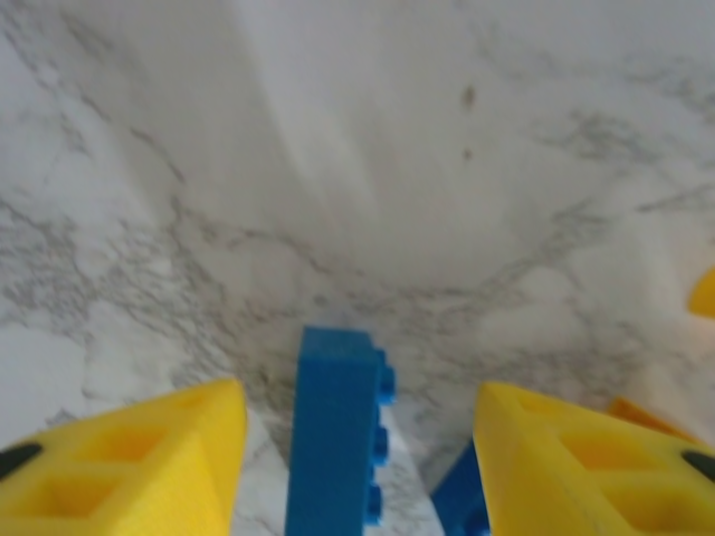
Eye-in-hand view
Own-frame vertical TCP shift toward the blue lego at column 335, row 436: down
